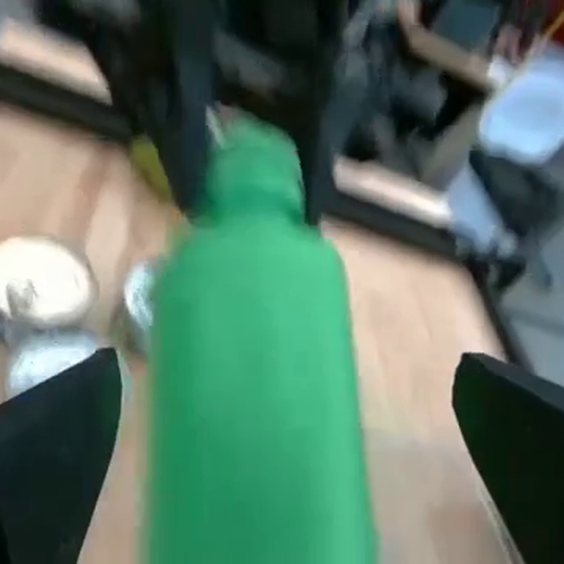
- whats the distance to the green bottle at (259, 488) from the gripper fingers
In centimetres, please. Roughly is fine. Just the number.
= 4
